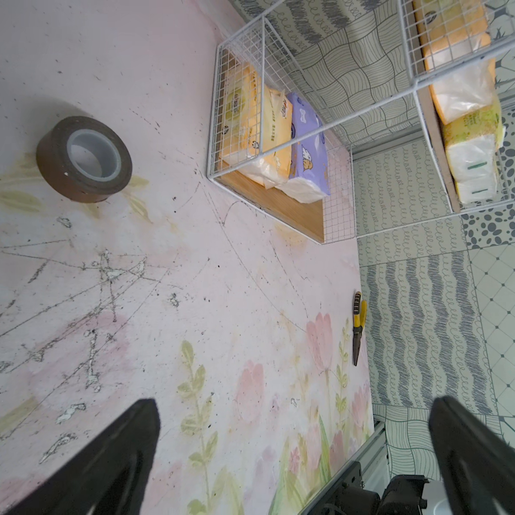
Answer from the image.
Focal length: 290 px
### Work out how the tool tip must move in its own frame to touch the brown tape roll at pixel (84, 158). [centimeters]
It's 16.5 cm left, 4.6 cm up and 17.1 cm forward.

